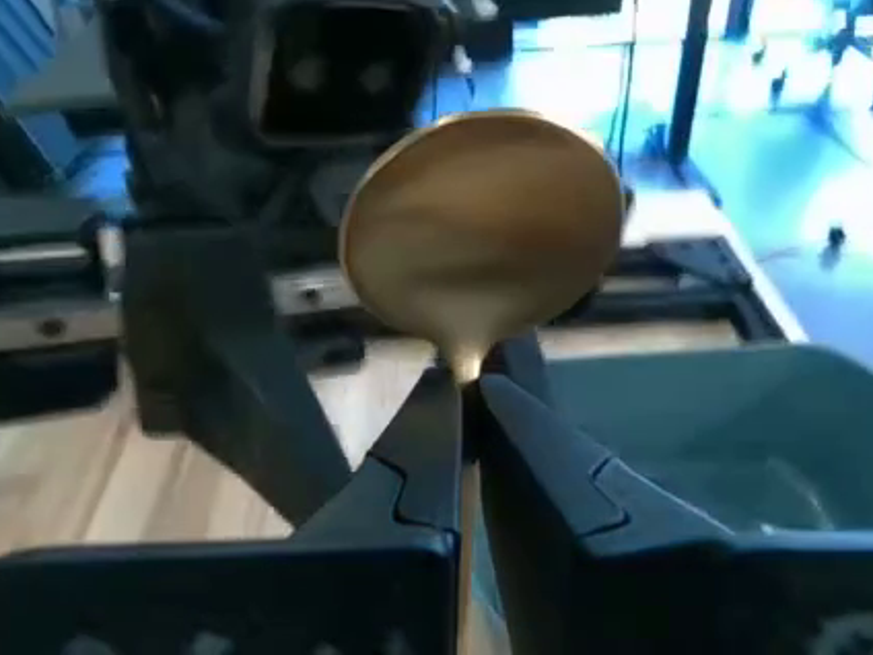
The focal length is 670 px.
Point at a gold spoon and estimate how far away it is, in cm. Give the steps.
Location: (484, 211)
Endpoints: (372, 310), (592, 140)
Size in the image = sqrt((592 - 372)^2 + (310 - 140)^2) = 278 px
True size ≈ 4.2 cm
Depth = focal length * true size / size in the image = 670 * 4.2 / 278 = 10.1 cm
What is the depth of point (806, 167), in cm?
236.0
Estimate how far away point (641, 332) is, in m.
0.466
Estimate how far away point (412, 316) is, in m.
0.106
